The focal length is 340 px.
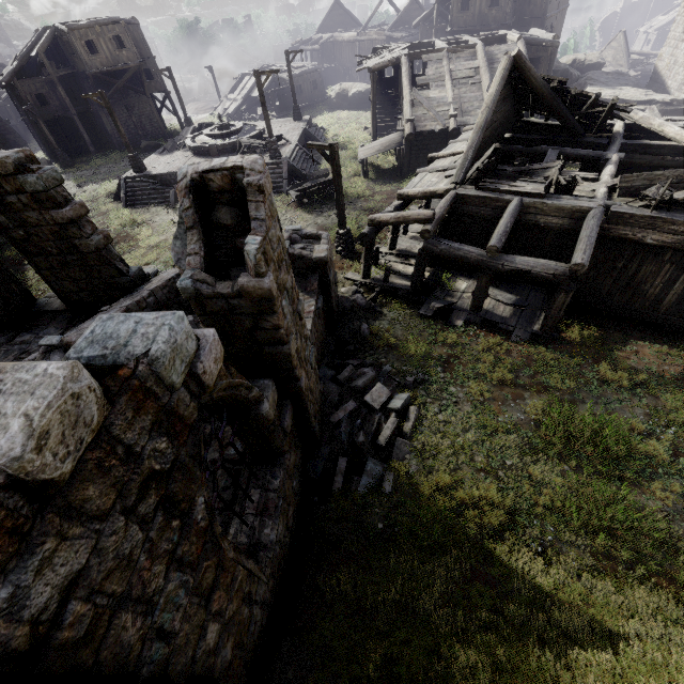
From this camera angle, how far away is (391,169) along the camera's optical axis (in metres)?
23.3

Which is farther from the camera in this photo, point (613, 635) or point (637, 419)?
point (637, 419)

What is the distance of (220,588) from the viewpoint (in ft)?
12.2

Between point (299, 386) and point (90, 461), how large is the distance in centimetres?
425

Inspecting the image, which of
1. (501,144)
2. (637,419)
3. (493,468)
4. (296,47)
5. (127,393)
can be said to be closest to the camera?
(127,393)

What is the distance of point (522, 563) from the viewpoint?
227 inches

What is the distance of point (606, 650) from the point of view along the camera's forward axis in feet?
13.5

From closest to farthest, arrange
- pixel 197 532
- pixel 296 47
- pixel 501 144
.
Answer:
pixel 197 532, pixel 501 144, pixel 296 47

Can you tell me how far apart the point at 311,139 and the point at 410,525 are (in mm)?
30413

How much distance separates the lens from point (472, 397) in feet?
30.3

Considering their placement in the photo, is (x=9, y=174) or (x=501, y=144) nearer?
(x=9, y=174)

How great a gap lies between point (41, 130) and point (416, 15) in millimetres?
42974

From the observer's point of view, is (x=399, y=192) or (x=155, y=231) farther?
(x=155, y=231)

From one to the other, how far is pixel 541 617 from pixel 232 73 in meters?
102

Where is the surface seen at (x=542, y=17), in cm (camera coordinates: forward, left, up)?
(2752, -1612, 2610)

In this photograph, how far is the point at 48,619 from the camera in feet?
6.06

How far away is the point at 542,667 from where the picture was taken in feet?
12.9

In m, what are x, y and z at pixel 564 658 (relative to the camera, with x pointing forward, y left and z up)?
(4.02, -2.62, -3.73)

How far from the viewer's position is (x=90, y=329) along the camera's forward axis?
120 inches

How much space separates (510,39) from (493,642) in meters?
31.0

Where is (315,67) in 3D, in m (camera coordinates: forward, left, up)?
(39.12, 3.00, 31.36)

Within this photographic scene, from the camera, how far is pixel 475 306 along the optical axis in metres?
11.9

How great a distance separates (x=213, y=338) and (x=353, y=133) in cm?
3317
